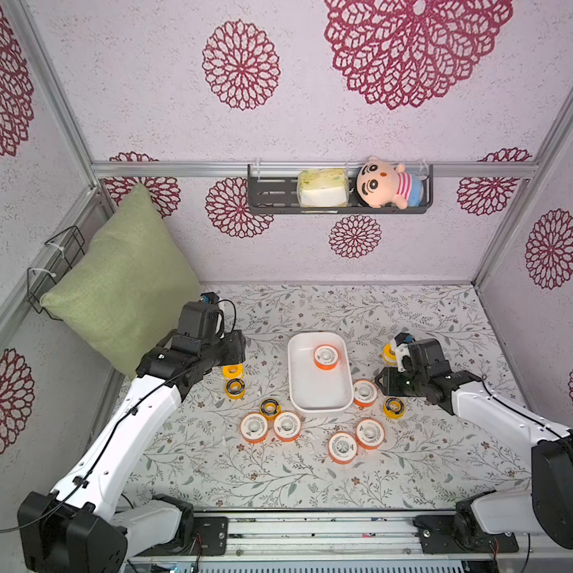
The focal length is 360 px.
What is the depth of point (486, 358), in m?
1.049
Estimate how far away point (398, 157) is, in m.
0.955
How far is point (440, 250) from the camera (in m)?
1.196
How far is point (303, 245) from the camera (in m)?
1.177
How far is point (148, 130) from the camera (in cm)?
88.8
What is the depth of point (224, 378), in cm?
100.1
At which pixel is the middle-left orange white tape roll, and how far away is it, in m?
(253, 428), 0.904 m
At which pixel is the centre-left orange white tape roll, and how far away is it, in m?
(287, 425), 0.905 m
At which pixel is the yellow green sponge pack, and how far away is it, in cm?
(316, 188), 92.0 cm
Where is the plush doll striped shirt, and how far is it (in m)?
(379, 184), 0.861 m
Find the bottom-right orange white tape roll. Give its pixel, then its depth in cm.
(370, 433), 89.8 cm
